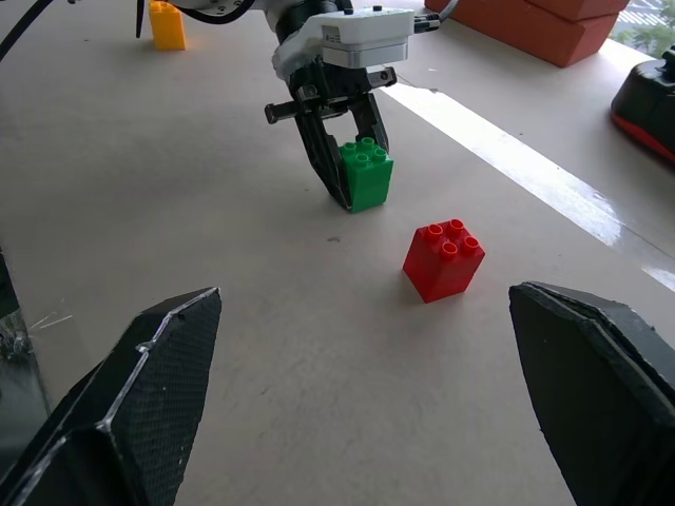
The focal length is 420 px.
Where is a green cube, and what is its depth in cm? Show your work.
Pixel: (369, 163)
Endpoints: (363, 138), (376, 205)
Size in pixels = √((376 − 363)² + (205 − 138)²) = 68 px
Actual size ≈ 4.8 cm
Depth = focal length × actual size ÷ size in pixels = 420 × 4.8 ÷ 68 = 29.6 cm
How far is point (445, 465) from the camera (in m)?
0.19
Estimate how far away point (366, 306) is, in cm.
24.5
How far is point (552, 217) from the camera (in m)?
0.31
